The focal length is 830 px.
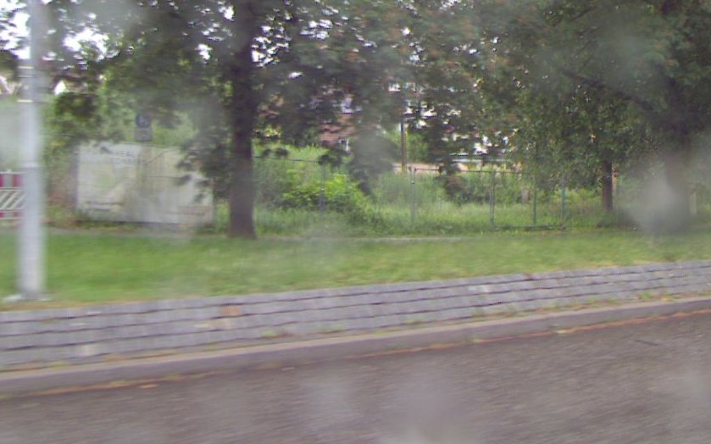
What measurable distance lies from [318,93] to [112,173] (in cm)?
939

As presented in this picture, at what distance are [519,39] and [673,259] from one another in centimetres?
657

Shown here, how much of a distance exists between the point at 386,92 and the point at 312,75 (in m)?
1.13

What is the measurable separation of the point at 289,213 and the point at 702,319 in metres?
14.9

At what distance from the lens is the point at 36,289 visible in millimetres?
6341

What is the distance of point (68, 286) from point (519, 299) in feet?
13.3

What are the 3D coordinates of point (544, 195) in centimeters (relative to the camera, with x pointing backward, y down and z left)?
(-4574, -143, -1031)

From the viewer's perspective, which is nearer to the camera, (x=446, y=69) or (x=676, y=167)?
(x=446, y=69)

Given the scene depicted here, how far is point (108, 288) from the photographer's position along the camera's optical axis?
6552 millimetres

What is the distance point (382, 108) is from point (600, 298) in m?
4.58

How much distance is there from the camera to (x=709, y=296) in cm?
950

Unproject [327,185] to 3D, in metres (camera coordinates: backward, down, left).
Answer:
(-25.05, -1.05, 0.85)

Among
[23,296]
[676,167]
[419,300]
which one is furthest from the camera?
[676,167]

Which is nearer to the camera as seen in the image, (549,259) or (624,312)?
(624,312)

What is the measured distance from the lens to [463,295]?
776cm

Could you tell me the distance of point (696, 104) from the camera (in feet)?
59.1

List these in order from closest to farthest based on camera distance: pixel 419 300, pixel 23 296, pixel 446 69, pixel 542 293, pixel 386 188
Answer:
pixel 23 296
pixel 419 300
pixel 542 293
pixel 446 69
pixel 386 188

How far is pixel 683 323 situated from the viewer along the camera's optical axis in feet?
27.4

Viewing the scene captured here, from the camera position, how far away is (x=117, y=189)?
19.2m

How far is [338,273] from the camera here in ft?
25.6

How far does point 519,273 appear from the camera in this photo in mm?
8358

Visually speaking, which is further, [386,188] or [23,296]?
[386,188]

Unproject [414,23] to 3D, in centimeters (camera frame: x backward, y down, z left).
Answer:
(-1118, -259, -80)
